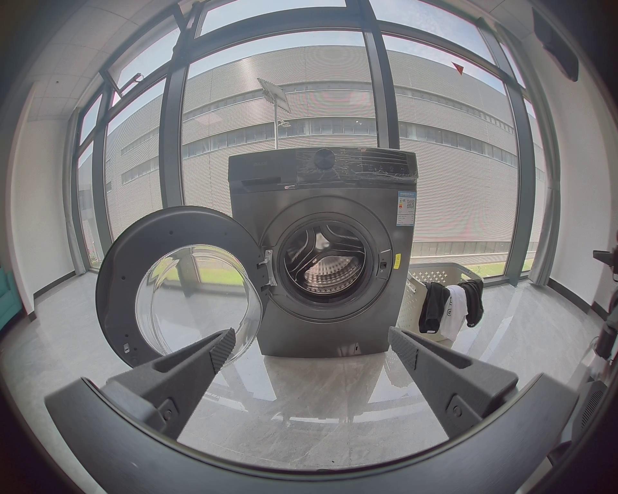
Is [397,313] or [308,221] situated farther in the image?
[397,313]

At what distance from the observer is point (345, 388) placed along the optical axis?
532 millimetres

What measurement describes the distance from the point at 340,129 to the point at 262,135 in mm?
497

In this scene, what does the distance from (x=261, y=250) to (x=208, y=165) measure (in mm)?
953

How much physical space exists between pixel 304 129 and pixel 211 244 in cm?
93.0

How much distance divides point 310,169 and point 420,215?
90.4 centimetres

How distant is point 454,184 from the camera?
887 millimetres

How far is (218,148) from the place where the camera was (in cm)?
98.4

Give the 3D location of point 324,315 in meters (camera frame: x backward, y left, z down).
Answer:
(-0.603, -0.062, 0.259)

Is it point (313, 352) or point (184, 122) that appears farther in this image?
point (184, 122)

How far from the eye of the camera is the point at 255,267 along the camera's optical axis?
0.480 m

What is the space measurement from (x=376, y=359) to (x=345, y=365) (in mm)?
148

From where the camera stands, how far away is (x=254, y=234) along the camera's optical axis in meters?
0.523

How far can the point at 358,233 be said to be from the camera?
513 mm

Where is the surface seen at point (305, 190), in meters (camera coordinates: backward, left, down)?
(-0.473, 0.007, -0.163)

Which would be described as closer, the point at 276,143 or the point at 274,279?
the point at 274,279

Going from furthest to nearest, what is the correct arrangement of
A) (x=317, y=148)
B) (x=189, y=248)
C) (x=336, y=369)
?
(x=336, y=369) → (x=317, y=148) → (x=189, y=248)

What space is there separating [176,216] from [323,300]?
0.525m

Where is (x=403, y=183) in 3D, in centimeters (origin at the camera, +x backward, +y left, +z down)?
(-45.3, -29.4, -19.4)

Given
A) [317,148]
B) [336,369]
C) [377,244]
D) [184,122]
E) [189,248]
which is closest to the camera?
[189,248]

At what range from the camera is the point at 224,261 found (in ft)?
1.247

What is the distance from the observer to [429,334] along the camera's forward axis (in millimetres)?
637

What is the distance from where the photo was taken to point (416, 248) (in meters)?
1.043
